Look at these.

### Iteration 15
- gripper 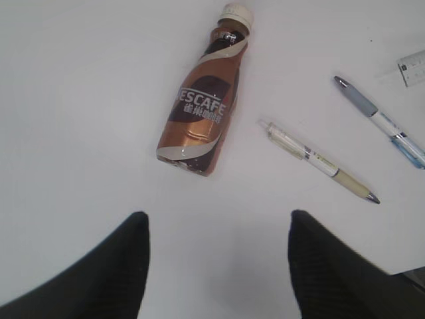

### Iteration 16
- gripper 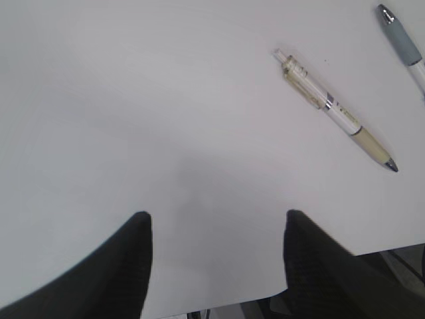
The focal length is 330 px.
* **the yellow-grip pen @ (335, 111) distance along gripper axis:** 16 centimeters
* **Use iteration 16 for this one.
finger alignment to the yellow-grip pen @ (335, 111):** Right by 10 centimeters, up by 0 centimeters
